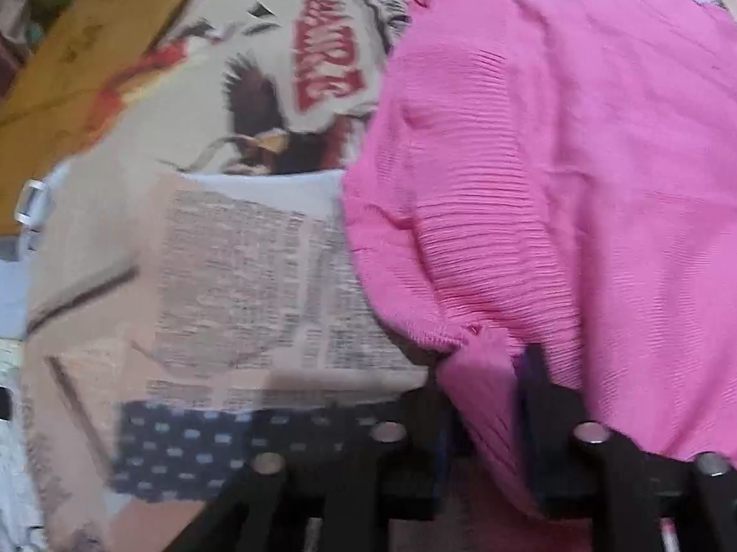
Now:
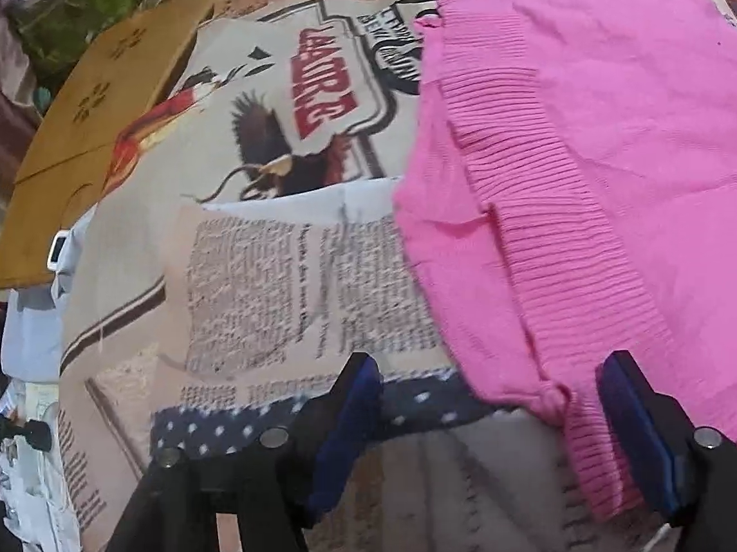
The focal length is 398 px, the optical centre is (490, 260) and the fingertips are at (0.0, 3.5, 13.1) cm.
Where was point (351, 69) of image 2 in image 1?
[359, 41]
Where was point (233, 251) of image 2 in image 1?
[212, 232]
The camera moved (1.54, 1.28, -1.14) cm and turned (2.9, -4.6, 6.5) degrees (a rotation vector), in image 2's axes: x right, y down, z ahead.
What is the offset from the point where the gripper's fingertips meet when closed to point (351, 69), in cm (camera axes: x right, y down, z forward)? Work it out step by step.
In image 1: (359, 41)
Lens distortion: too large to triangulate
Estimated depth ≈ 22.0 cm
Right of the camera ≈ -8.8 cm
Down from the camera ≈ -12.1 cm
Offset = (right, down, depth) − fingertips = (-8.8, -12.1, 22.0) − (0.0, 3.5, 13.1) = (-8.8, -15.6, 8.9) cm
Is that point where the fingertips would close? no
